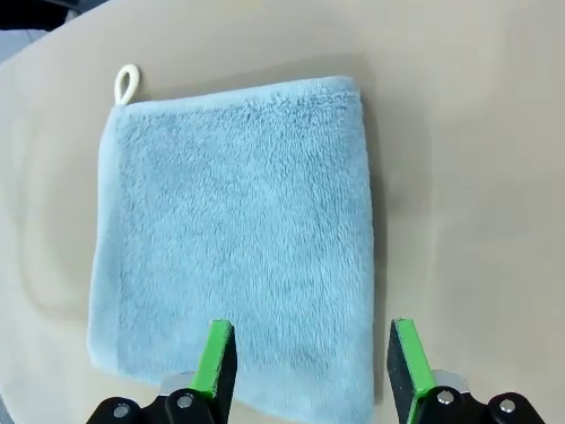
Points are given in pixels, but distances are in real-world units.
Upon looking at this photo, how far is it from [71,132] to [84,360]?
221 millimetres

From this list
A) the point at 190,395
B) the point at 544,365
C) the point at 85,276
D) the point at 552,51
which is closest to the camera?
the point at 190,395

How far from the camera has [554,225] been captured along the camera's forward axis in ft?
0.49

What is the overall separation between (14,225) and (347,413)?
389 mm

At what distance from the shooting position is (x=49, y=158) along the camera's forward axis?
32.0 centimetres

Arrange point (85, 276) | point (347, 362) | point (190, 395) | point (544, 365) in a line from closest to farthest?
point (190, 395) → point (544, 365) → point (347, 362) → point (85, 276)

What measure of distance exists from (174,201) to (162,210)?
0.040 ft

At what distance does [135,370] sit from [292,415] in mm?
124

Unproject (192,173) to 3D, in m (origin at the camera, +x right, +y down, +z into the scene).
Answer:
(-0.053, -0.023, 0.236)

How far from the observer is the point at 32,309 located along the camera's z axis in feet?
1.32

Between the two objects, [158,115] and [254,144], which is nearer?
[254,144]

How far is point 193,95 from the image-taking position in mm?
230

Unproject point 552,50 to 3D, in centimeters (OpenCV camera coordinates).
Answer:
(11.3, -7.0, 13.8)

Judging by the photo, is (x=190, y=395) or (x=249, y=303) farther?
(x=249, y=303)

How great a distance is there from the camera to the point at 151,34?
9.41 inches

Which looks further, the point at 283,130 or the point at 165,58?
the point at 165,58

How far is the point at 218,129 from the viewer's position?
217 millimetres

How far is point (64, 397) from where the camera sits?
41.2 cm

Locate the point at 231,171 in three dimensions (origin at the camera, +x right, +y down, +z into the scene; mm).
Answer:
(-28, -22, 222)

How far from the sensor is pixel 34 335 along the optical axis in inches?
16.35

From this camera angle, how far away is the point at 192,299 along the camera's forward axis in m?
0.25

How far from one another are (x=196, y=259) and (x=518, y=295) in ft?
0.59

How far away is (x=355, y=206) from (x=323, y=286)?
0.05 meters
